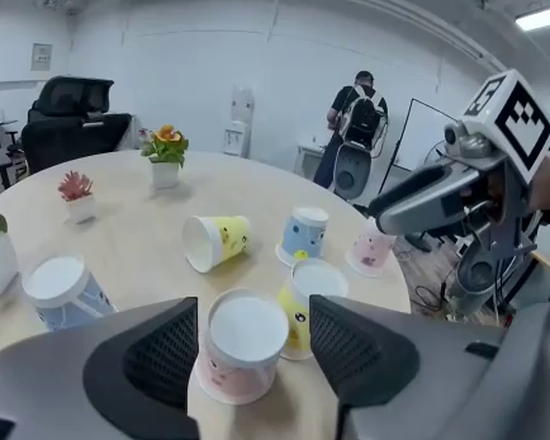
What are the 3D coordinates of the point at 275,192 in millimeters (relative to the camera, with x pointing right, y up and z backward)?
(2, 83, -561)

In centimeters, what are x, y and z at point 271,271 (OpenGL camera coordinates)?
(-0.4, -7.6, -27.6)

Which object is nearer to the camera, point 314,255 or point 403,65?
point 314,255

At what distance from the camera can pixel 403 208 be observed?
0.15 meters

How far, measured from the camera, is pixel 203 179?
1.718 feet

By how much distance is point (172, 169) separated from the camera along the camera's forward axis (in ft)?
1.30

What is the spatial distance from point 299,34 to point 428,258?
3339mm

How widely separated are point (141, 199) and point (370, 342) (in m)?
0.44

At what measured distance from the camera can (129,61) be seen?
79.68 inches

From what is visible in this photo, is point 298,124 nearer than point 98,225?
No

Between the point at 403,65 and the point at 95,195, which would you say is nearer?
the point at 95,195

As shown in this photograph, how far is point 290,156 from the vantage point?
2620 mm

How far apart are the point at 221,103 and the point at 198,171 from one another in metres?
2.35

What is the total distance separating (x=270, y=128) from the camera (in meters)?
2.47

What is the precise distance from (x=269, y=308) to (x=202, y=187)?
437 mm

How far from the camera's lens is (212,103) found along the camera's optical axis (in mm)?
2334

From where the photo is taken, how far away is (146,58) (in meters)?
2.03
